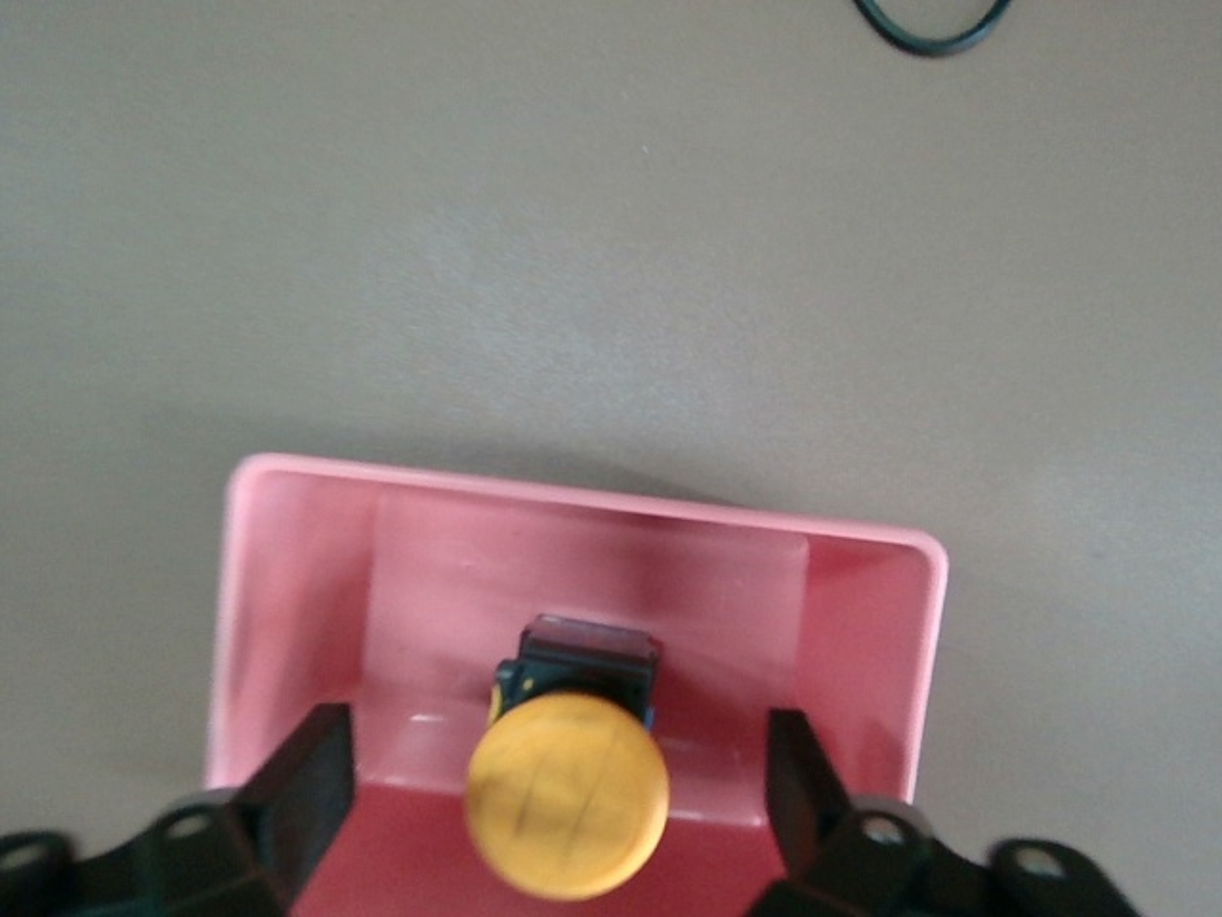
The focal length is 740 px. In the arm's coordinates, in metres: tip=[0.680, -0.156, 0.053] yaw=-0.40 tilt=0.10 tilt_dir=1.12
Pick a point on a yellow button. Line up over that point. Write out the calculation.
Yellow button: at (566, 778)
Spot straight below the gripper: (567, 730)
Gap right in the picture ≈ 0.001 m
Gap up in the picture ≈ 0.002 m
Picture right, in the arm's axes = (cos(yaw), sin(yaw)) = (cos(-0.40), sin(-0.40)) = (0.921, -0.389)
Picture up, in the arm's axes = (-sin(yaw), cos(yaw)) = (0.389, 0.921)
Move = gap right · picture right + gap up · picture up = 0.001 · (0.921, -0.389) + 0.002 · (0.389, 0.921) = (0.002, 0.001) m
New position = tip + move = (0.680, -0.156) + (0.002, 0.001) = (0.682, -0.155) m
Length of the move = √(0.002² + 0.001²) = 0.002 m
Lined up already (within 0.02 m)? 0.002 < 0.02, so yes
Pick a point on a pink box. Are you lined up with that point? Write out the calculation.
Pink box: at (379, 587)
Spot straight below the gripper: (567, 730)
Gap right in the picture ≈ -0.056 m
Gap up in the picture ≈ 0.023 m
Picture right, in the arm's axes = (cos(yaw), sin(yaw)) = (cos(-0.40), sin(-0.40)) = (0.921, -0.389)
Picture up, in the arm's axes = (-sin(yaw), cos(yaw)) = (0.389, 0.921)
Move = gap right · picture right + gap up · picture up = -0.056 · (0.921, -0.389) + 0.023 · (0.389, 0.921) = (-0.043, 0.043) m
New position = tip + move = (0.680, -0.156) + (-0.043, 0.043) = (0.637, -0.113) m
Length of the move = √((-0.043)² + 0.043²) = 0.061 m
Lined up (within 0.02 m)? 0.061 ≥ 0.02, so no
